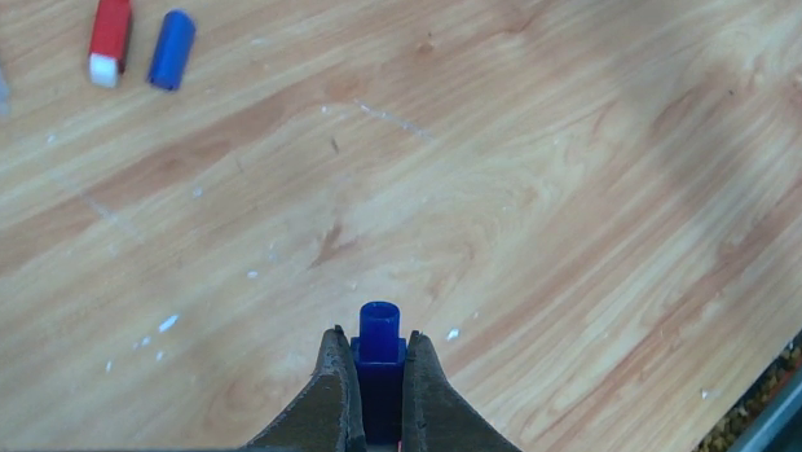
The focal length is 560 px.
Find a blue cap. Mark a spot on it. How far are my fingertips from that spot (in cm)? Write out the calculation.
Where the fingertips would meet: pixel (386, 345), depth ~ 14.9 cm
Blue cap: pixel (177, 27), depth ~ 22.4 cm
Ahead = object depth - fingertip depth = 22.4 - 14.9 = 7.5 cm
Right of the fingertips ~ -8.5 cm
Down from the fingertips ~ -11.9 cm
Total distance = sqrt(ahead**2 + right**2 + down**2) = sqrt(7.5**2 + (-8.5)**2 + (-11.9)**2) = 16.4 cm
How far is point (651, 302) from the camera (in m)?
0.31
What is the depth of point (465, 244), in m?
0.27
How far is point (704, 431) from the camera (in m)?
0.32
